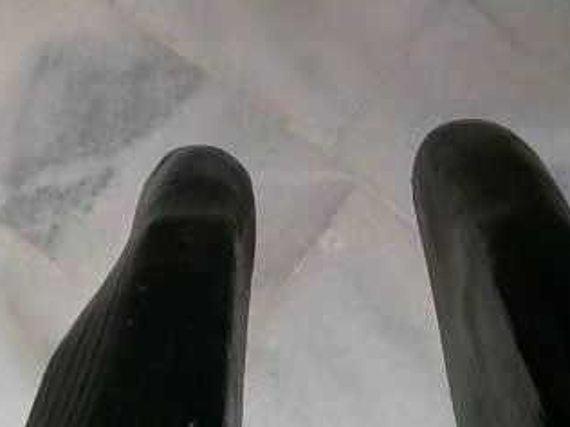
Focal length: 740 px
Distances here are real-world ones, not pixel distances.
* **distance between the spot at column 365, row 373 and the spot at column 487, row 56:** 0.30 meters
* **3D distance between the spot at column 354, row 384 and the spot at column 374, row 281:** 0.09 meters
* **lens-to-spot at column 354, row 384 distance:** 0.67 meters
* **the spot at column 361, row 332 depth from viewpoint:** 0.66 meters
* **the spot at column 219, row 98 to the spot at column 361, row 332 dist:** 0.25 meters
